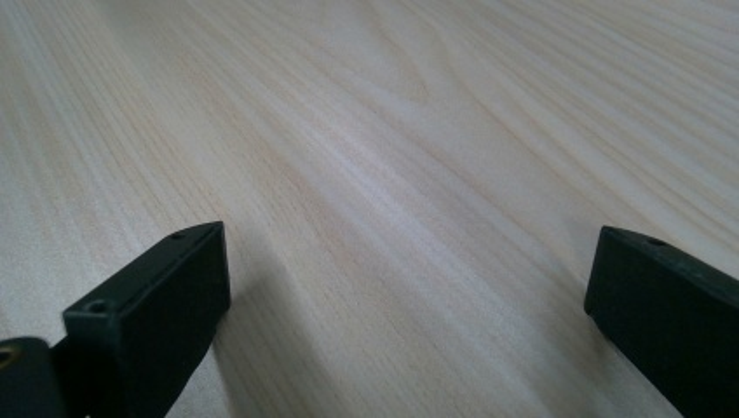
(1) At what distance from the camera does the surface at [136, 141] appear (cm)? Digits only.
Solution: 12.2
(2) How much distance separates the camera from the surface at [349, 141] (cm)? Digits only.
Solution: 12.0
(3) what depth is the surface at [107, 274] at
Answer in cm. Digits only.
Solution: 10.1
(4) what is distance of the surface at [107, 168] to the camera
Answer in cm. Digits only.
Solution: 11.7
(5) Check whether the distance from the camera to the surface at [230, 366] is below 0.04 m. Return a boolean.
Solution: false
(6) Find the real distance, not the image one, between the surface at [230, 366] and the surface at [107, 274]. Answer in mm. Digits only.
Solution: 44
